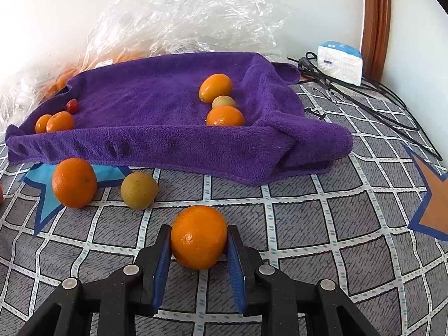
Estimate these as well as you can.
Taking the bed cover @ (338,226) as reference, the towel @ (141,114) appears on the left side in the photo.
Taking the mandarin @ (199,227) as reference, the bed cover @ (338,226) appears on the right side in the photo.
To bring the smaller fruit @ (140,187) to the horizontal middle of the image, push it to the right.
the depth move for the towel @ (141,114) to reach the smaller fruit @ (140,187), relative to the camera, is closer
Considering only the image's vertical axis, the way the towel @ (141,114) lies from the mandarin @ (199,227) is up.
